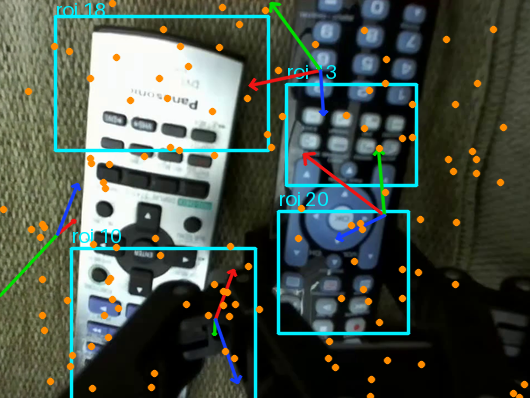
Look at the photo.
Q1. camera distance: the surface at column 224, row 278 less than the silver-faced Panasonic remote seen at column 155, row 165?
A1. Yep.

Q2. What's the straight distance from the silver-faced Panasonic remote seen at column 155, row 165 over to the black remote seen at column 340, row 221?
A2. Approx. 7.0 cm.

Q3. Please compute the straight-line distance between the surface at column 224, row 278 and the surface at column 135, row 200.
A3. Approx. 4.9 cm.

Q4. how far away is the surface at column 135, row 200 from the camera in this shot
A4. Approx. 14.9 cm.

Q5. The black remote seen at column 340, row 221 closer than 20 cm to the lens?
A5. Yep.

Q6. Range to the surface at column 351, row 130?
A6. Approx. 13.7 cm.

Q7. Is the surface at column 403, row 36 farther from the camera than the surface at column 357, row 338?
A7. Nope.

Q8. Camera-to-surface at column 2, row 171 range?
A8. Approx. 16.5 cm.

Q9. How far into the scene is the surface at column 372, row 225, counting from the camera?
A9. Approx. 14.6 cm.

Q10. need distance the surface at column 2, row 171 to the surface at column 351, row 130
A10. Approx. 14.1 cm.

